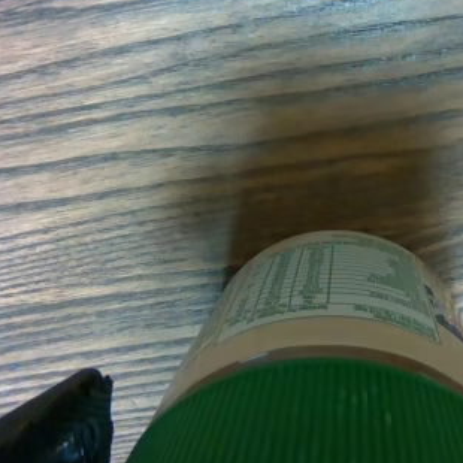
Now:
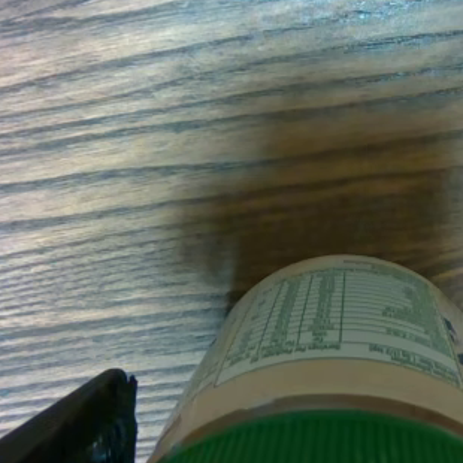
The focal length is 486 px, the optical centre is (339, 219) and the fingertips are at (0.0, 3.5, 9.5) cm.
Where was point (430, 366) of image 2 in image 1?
[409, 323]
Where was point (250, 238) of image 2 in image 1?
[244, 216]
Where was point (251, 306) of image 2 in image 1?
[247, 278]
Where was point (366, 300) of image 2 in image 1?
[352, 269]
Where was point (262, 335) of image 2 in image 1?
[257, 300]
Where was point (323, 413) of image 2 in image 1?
[311, 360]
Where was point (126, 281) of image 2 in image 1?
[127, 259]
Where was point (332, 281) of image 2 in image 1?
[321, 253]
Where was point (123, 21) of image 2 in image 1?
[120, 10]
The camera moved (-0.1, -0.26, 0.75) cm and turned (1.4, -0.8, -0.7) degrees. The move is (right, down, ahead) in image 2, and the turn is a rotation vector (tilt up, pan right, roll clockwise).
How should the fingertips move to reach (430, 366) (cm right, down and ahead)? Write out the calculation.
Match in image 1: (409, 323)
Lens distortion: small
Corrected for the turn = (409, 323) rotated by (-1.4, 0.8, 0.7) degrees = (415, 337)
Shift in y = 337 − 366 = -29 px
Pixels from centre = 337 − 219 = 118 px
Depth = (focal length × move down − pixels from centre × move ahead) / shift = (486 × (-0.26) − 118 × 0.75) / (-29) = (-126.36 − 88.5) / (-29) = -214.86 / (-29) = 7.4 cm
Right of the camera = (x − centre x) × depth / focal length = (430 − 339) × 7.4 / 486 = 1.4 cm
Down from the camera = (y − centre y) × depth / focal length = (366 − 219) × 7.4 / 486 = 2.2 cm
Offset = (right, down, depth) − fingertips = (1.4, 2.2, 7.4) − (0.0, 3.5, 9.5) = (1.4, -1.3, -2.1) cm
Would closing now pinch that exact spot? no
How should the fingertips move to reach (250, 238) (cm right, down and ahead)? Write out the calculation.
Match in image 1: (244, 216)
Lens distortion: small
Corrected for the turn = (244, 216) rotated by (-1.4, 0.8, 0.7) degrees = (251, 227)
Shift in y = 227 − 238 = -11 px
Pixels from centre = 227 − 219 = 8 px
Depth = (focal length × move down − pixels from centre × move ahead) / shift = (486 × (-0.26) − 8 × 0.75) / (-11) = (-126.36 − 6) / (-11) = -132.36 / (-11) = 12.0 cm
Right of the camera = (x − centre x) × depth / focal length = (250 − 339) × 12.0 / 486 = -2.2 cm
Down from the camera = (y − centre y) × depth / focal length = (238 − 219) × 12.0 / 486 = 0.5 cm
Offset = (right, down, depth) − fingertips = (-2.2, 0.5, 12.0) − (0.0, 3.5, 9.5) = (-2.2, -3.0, 2.5) cm
Would closing now pinch that exact spot? no
